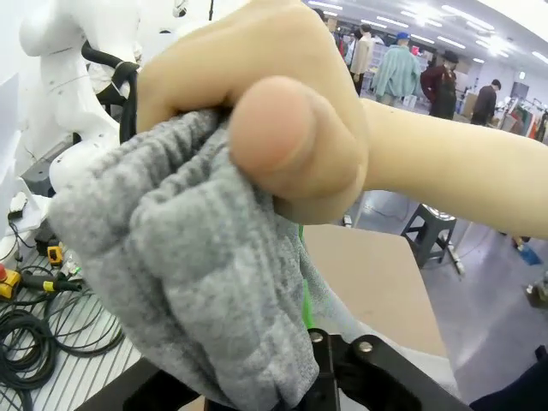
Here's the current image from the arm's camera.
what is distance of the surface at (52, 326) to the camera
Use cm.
60.7
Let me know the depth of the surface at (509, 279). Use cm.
214.1
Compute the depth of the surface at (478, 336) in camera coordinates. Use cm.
163.6
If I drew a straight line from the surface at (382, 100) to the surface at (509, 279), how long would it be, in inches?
99.9
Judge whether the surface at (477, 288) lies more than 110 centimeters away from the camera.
yes
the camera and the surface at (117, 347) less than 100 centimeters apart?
yes
